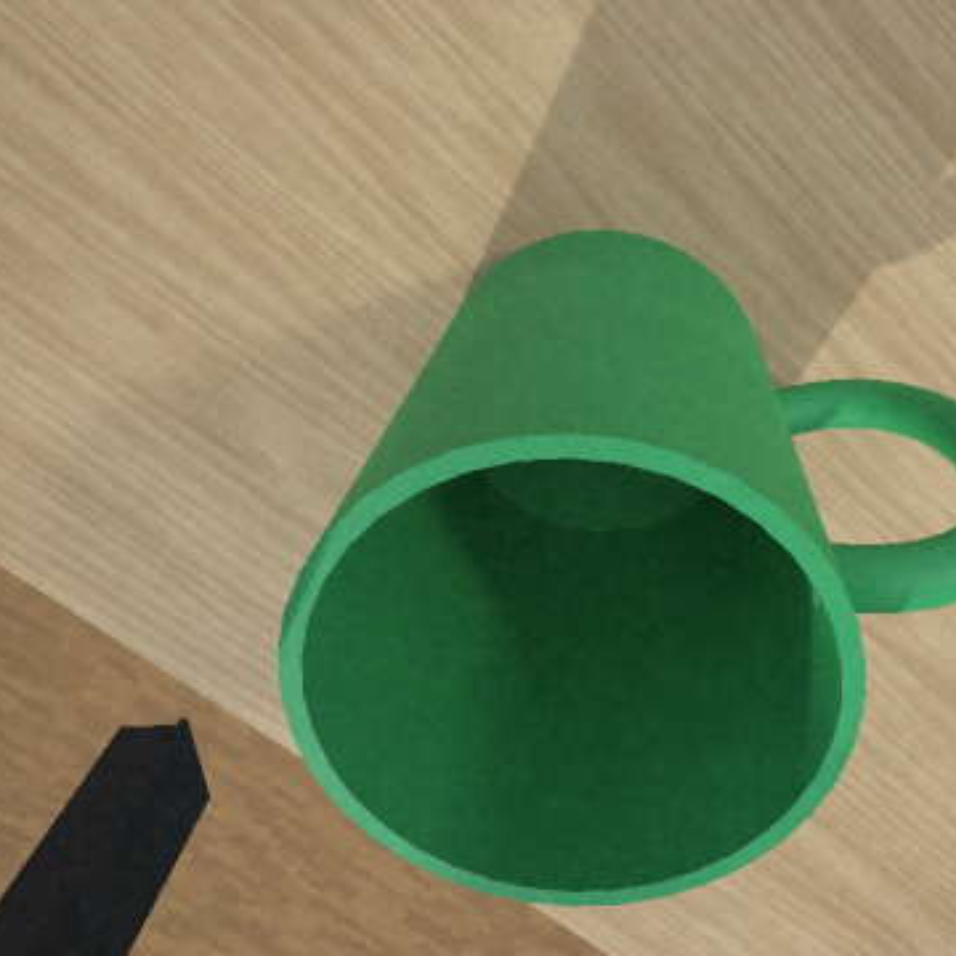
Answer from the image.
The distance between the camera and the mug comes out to 8 inches.
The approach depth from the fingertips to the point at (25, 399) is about 5 inches.
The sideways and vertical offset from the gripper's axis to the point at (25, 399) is 6 inches to the left and 0 inches up.
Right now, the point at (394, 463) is 2 inches from the gripper tips.
